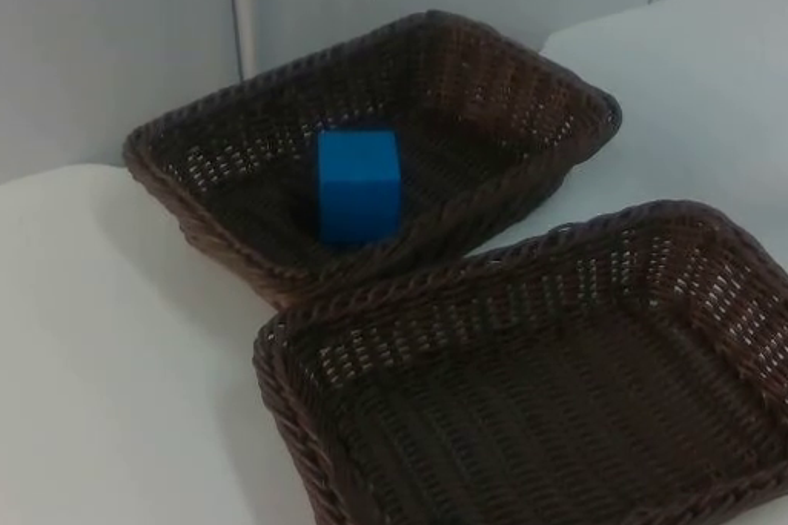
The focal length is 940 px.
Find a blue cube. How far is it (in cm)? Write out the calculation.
Pixel: (357, 161)
Edge pixels: (318, 188), (400, 188)
Size in pixels = 400 - 318 = 82 px
Real size ≈ 4.9 cm
Depth = focal length · real size / size in pixels = 940 · 4.9 / 82 = 56.2 cm
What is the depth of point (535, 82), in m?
0.665
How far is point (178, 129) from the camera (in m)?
0.603
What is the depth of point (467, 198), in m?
0.558
